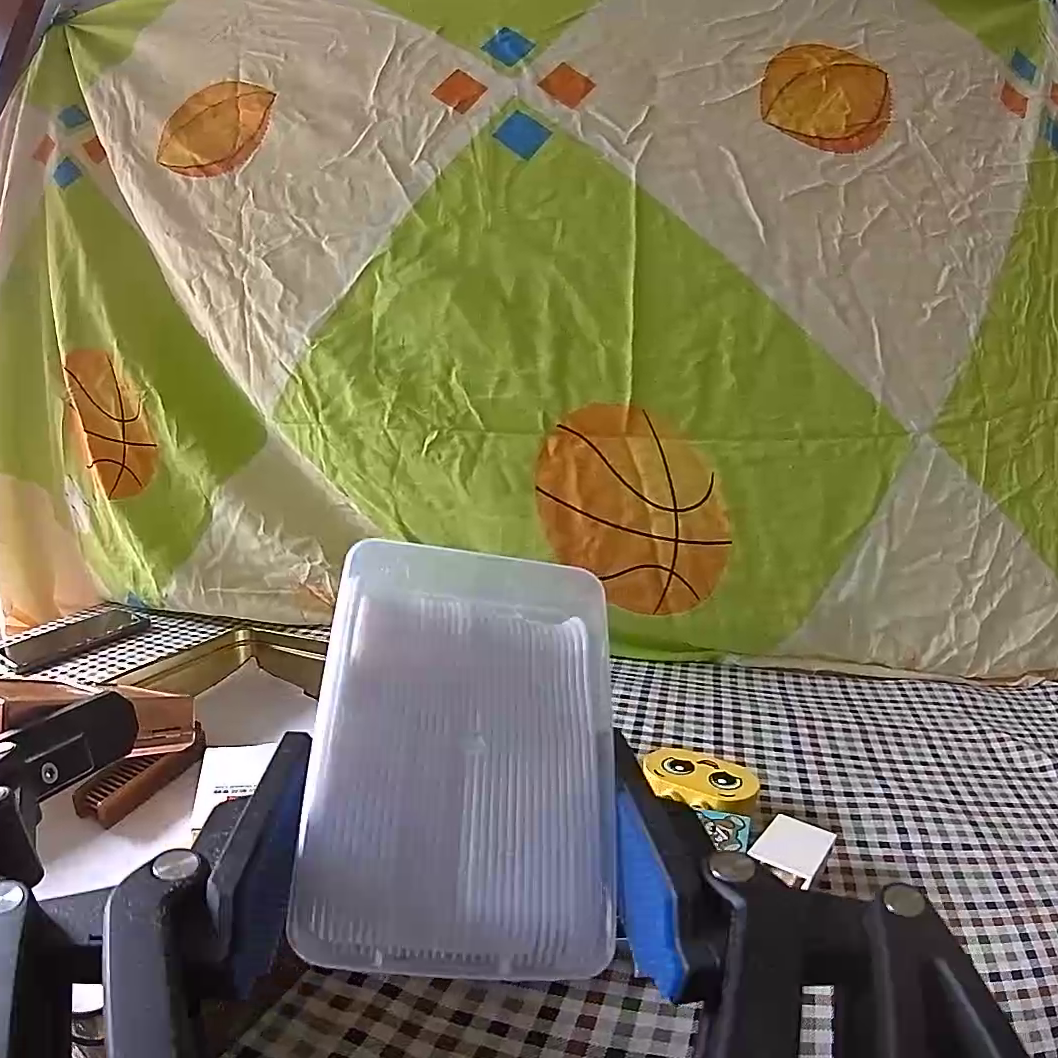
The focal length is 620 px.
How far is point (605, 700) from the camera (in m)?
0.10
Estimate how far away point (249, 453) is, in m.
0.54
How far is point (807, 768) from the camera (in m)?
0.32
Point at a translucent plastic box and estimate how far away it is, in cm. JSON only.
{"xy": [458, 769], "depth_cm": 9.7}
